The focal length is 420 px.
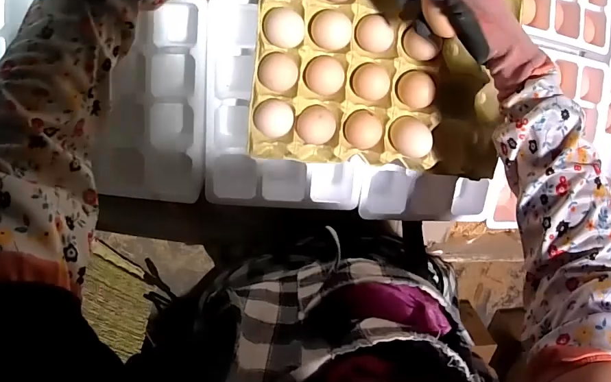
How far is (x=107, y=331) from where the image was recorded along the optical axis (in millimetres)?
1064

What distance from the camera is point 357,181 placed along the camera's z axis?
50.6 centimetres

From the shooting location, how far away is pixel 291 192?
20.30 inches

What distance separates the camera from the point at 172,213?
2.199ft

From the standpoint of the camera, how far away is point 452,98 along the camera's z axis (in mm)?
426

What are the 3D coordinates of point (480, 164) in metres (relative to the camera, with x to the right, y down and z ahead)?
(0.212, -0.026, 0.478)

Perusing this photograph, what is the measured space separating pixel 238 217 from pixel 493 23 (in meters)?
0.473

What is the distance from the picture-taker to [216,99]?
1.488 ft

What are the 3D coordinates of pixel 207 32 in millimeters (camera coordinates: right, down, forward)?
(-103, -171, 422)

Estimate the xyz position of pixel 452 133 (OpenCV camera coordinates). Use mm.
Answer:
(164, -58, 444)

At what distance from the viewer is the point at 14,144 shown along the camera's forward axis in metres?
0.197

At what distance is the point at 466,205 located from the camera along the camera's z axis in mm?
565

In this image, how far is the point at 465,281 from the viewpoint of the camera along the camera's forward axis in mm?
1650

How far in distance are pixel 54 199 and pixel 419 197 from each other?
1.366ft

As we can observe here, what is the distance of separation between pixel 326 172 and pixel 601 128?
423mm
